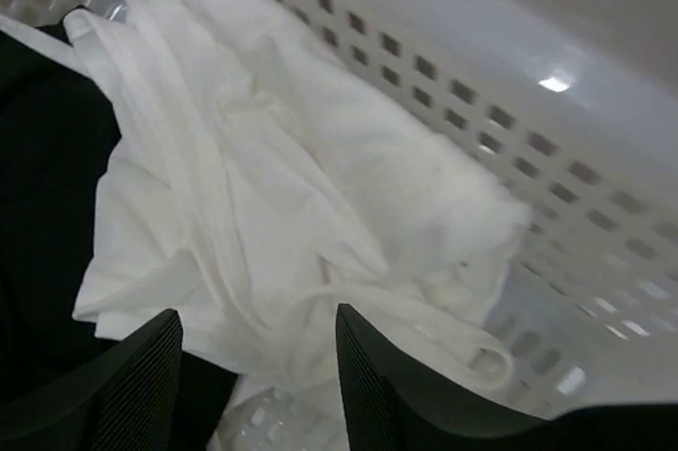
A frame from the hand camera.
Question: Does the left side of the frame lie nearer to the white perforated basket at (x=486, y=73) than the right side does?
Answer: no

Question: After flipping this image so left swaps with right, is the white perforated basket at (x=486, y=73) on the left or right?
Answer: left

